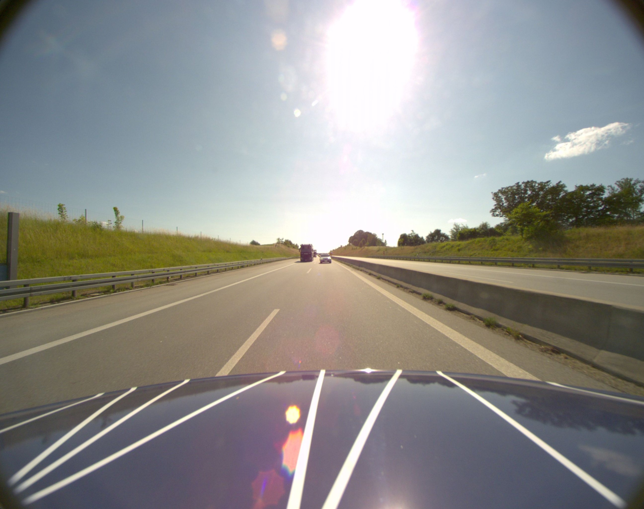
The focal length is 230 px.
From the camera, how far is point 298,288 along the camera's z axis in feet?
36.6

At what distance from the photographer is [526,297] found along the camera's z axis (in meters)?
8.60

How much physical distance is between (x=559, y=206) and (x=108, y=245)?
9522 centimetres

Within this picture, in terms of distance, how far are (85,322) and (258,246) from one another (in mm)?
52275

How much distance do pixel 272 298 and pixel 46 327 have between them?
5925 mm

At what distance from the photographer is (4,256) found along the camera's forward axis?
9609mm

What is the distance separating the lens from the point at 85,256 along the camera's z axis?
12.7m

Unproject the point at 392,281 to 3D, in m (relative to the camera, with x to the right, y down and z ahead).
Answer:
(3.50, 1.23, 11.46)

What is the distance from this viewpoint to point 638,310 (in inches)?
252

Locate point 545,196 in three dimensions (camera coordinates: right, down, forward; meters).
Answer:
(65.52, -17.79, 66.65)

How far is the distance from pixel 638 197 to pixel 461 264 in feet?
230

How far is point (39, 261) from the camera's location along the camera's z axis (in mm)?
10504

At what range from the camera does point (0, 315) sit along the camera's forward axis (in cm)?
675

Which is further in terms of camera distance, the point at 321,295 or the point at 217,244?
the point at 217,244

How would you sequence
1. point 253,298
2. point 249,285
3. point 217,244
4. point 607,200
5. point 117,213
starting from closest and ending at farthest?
point 253,298
point 249,285
point 117,213
point 217,244
point 607,200

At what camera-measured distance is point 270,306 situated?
745cm

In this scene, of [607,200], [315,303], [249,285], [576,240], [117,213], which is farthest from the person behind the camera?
[607,200]

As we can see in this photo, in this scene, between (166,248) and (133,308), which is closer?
(133,308)

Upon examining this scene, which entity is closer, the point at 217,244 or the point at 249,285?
the point at 249,285

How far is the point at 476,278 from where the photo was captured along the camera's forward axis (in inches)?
565

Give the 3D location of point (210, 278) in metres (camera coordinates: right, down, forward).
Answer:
(-8.65, 1.66, 17.30)

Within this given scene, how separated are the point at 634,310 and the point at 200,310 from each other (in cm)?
1279

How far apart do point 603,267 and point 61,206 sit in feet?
126
